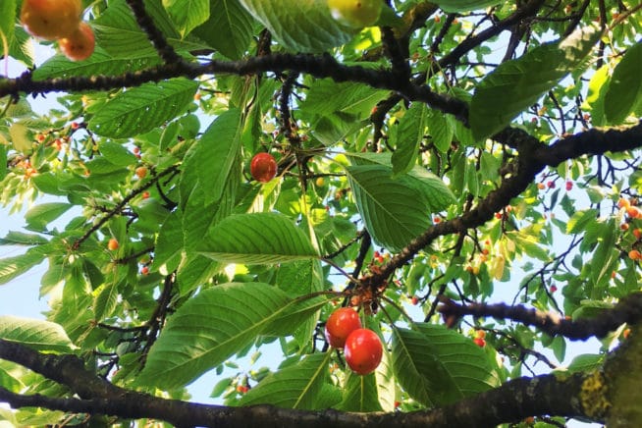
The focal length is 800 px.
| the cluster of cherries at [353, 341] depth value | 38 cm |
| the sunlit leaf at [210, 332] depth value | 37 cm |
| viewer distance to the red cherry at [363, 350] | 38 cm |
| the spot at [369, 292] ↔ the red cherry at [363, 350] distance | 4 cm |
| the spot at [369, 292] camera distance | 41 cm |
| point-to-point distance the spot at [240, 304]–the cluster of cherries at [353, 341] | 6 cm |
